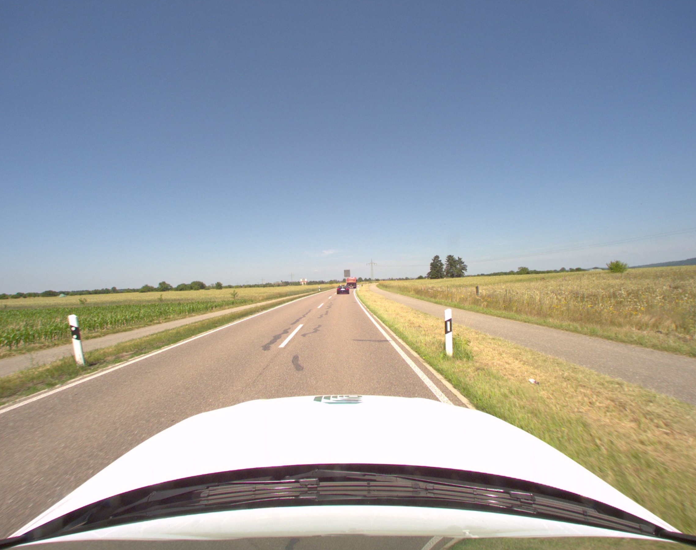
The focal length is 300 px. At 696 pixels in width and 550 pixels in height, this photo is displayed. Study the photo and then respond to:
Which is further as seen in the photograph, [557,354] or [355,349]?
[557,354]

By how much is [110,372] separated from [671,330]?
45.5 ft

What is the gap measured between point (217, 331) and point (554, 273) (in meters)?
63.8

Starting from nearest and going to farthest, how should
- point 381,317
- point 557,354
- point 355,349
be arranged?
point 355,349, point 557,354, point 381,317

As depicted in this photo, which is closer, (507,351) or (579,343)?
(507,351)

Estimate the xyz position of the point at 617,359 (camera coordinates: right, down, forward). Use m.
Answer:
(5.88, 1.84, 6.79)

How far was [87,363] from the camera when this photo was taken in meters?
5.59

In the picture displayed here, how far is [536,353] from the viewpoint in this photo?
7088mm

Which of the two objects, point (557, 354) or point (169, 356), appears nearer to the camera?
point (169, 356)

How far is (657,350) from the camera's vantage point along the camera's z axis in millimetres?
7428

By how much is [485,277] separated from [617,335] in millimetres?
52558

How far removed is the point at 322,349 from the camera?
22.6 feet

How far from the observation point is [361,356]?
20.3ft

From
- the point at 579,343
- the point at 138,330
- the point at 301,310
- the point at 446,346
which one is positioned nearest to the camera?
the point at 446,346

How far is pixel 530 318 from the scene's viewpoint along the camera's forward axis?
12.8 meters

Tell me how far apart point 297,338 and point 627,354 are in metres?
7.94

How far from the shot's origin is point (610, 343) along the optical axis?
8.33m

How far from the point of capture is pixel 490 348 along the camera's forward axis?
280 inches

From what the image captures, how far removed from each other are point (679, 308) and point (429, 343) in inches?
325

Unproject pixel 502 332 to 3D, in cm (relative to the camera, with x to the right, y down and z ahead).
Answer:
(535, 199, 1063)

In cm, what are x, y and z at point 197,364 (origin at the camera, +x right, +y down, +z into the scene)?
(-298, 173, 566)

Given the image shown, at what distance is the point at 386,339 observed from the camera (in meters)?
8.06

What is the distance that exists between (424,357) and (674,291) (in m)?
19.0
